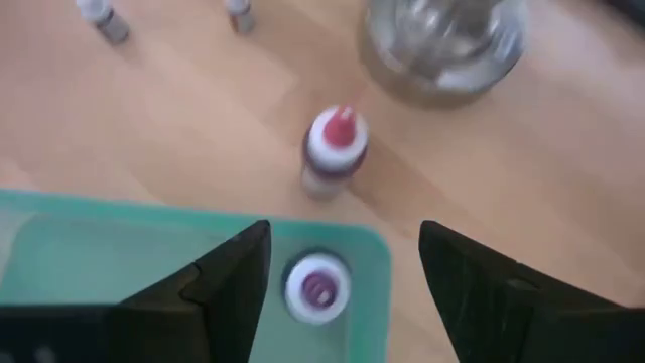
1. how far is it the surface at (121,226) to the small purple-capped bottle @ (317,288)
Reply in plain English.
The small purple-capped bottle @ (317,288) lies at a distance from the surface at (121,226) of about 15.4 cm.
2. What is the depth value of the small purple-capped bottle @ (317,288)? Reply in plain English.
The photo places the small purple-capped bottle @ (317,288) at a depth of 17.6 cm.
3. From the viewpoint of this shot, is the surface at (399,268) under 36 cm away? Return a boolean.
True
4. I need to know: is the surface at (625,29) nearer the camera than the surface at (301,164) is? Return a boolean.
False
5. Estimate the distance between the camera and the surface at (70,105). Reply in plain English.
Looking through the camera, the surface at (70,105) is about 24.9 cm away.
